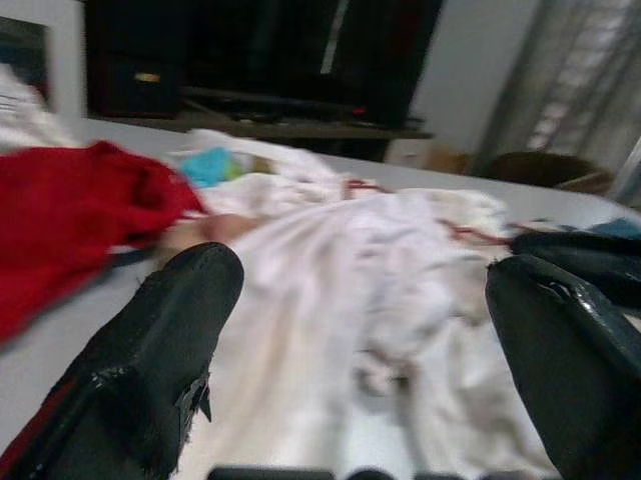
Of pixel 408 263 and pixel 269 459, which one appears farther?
pixel 408 263

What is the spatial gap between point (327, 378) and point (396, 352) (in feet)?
0.20

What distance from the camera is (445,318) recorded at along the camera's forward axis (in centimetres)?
27.1

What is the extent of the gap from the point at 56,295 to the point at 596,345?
0.874ft

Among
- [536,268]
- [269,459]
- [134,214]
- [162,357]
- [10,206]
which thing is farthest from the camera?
[134,214]

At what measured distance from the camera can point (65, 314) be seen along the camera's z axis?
0.24 m

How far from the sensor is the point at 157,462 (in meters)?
0.07

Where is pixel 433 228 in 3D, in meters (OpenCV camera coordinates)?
(0.093, -0.010, 0.345)

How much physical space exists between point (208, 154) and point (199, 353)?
1.438 feet

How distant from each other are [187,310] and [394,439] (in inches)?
6.93

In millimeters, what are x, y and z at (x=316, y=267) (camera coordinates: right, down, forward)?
(-4, 15, 224)

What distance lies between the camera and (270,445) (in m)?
0.17

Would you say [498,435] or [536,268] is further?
[498,435]

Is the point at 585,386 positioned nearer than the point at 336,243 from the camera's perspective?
Yes

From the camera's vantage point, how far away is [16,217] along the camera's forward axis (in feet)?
0.76

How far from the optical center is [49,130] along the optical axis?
38.5 cm

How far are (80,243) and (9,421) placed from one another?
0.11m

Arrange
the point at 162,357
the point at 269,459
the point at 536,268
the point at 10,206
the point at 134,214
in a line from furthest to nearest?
1. the point at 134,214
2. the point at 10,206
3. the point at 269,459
4. the point at 536,268
5. the point at 162,357

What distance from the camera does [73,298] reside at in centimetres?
25.9

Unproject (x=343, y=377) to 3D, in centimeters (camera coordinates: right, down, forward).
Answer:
(1.0, 7.2, 21.1)

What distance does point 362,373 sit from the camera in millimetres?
240

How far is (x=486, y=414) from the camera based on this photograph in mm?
213

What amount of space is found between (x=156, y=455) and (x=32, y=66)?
3.965 feet
